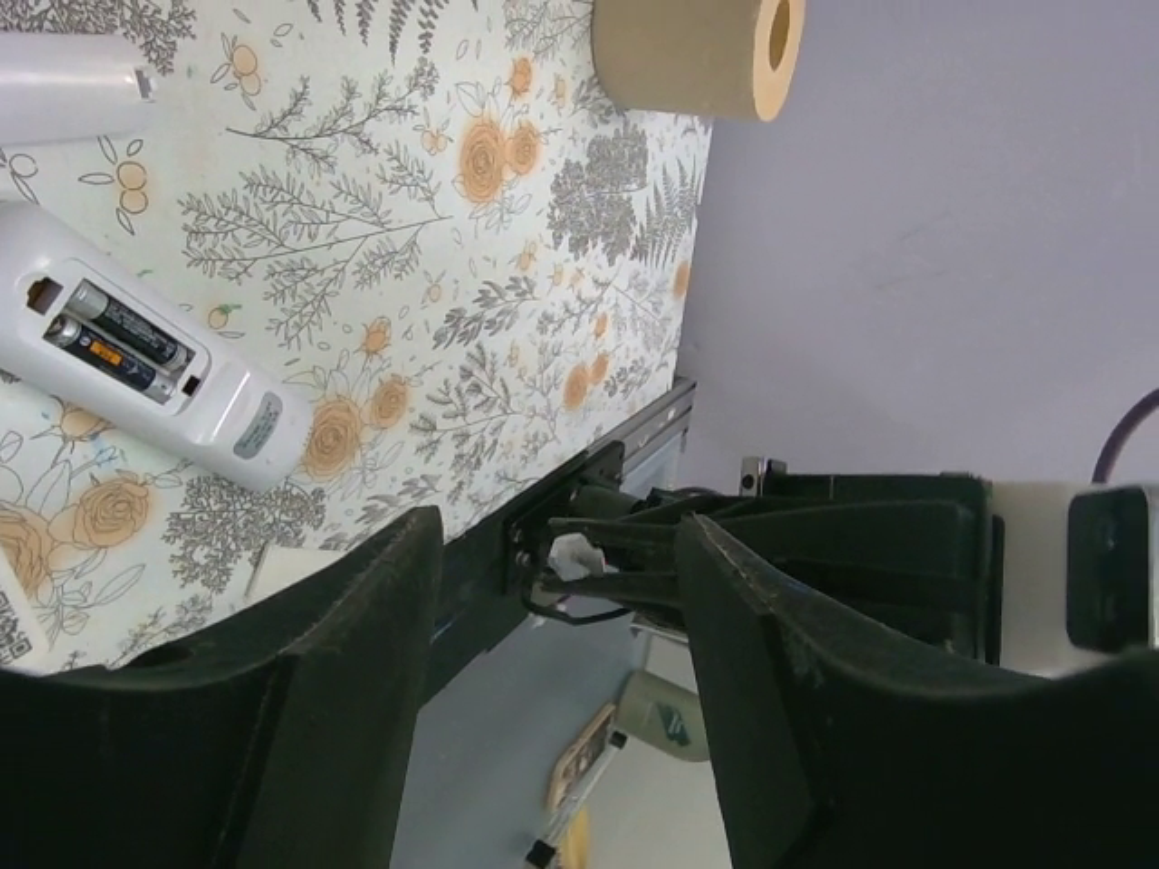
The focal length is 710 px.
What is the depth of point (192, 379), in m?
0.25
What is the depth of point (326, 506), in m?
0.35
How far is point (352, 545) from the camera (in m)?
0.38
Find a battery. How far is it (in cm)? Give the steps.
Position in the image: (66, 334)
Opposite edges: (51, 324), (171, 394)
Apparent size = sqrt((171 - 51)^2 + (394 - 324)^2) = 139 px
Actual size ≈ 4.3 cm
Distance from the camera = focal length * actual size / apparent size = 710 * 4.3 / 139 = 22.0 cm
